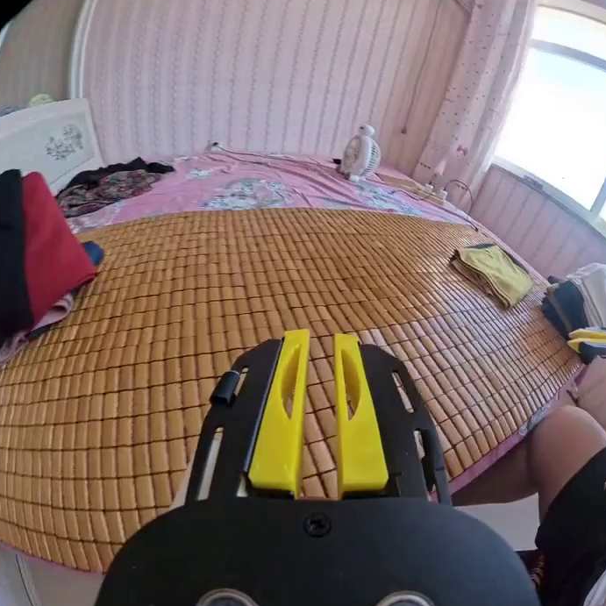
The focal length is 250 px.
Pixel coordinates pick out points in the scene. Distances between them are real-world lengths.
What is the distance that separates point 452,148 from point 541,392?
7.063 ft

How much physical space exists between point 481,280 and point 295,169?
113.8 centimetres

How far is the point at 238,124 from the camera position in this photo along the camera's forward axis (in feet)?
5.067

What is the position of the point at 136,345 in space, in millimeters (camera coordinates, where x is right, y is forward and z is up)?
(-280, 358, -64)

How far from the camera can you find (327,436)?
28.8 centimetres

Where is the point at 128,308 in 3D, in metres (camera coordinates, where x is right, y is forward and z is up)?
(-0.342, 0.419, -0.002)

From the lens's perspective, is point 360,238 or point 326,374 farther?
point 360,238

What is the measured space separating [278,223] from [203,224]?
0.226 metres

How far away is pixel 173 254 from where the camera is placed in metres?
0.561

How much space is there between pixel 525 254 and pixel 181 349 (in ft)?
6.966

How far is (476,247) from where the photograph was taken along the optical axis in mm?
788

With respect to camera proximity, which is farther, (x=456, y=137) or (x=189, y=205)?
(x=456, y=137)

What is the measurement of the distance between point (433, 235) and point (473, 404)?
2.475ft

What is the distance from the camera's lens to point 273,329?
1.398 feet

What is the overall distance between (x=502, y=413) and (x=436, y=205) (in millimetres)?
1317

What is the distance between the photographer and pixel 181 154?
1562mm

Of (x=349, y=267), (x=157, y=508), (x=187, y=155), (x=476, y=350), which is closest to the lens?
(x=157, y=508)

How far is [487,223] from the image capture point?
1625 mm

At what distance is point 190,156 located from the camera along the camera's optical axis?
1466mm

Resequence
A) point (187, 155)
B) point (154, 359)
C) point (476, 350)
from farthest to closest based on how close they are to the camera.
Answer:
point (187, 155) > point (476, 350) > point (154, 359)

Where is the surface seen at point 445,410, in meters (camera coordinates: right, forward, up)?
(0.229, 0.331, -0.171)

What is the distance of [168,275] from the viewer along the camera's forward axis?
498mm
